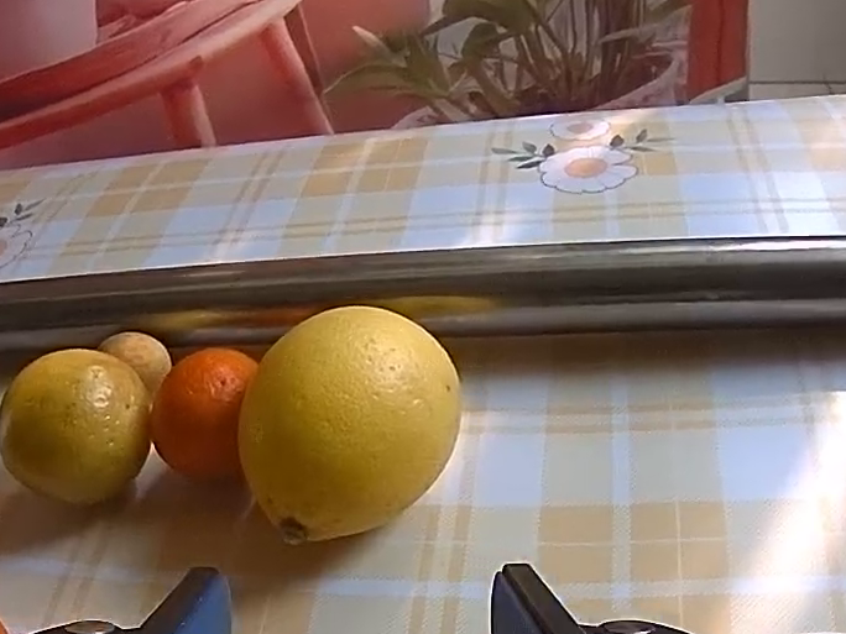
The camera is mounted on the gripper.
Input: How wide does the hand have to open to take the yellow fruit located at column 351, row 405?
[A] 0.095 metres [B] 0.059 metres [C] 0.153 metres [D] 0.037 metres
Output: [B] 0.059 metres
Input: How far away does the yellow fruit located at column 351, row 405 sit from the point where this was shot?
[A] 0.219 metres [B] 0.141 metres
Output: [A] 0.219 metres
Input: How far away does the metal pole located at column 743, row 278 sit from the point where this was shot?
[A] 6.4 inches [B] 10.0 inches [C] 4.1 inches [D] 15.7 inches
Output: [B] 10.0 inches
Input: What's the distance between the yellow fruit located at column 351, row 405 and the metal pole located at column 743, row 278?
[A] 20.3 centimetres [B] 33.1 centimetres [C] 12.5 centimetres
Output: [C] 12.5 centimetres
